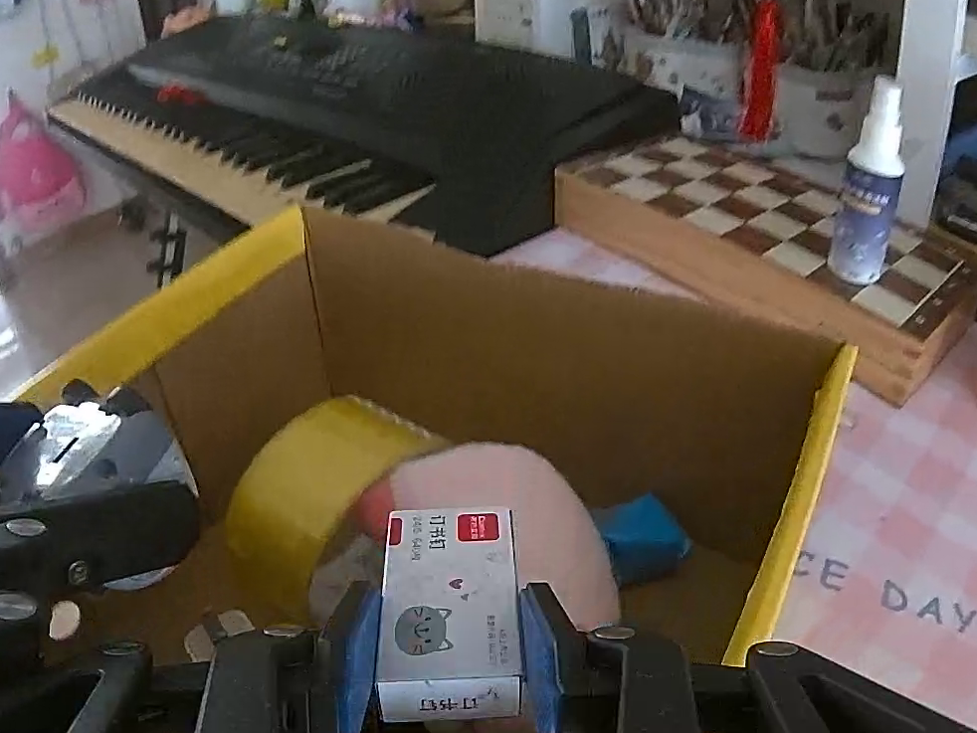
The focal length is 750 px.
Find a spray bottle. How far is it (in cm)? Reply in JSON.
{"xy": [872, 186], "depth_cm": 33.2}
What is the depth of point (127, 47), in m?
2.061
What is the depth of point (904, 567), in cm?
28.2
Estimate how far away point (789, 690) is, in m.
0.076
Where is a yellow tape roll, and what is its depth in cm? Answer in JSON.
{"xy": [292, 500], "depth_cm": 23.7}
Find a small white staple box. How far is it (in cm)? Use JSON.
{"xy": [452, 635], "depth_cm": 13.5}
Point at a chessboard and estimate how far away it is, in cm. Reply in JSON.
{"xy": [733, 227], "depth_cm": 42.4}
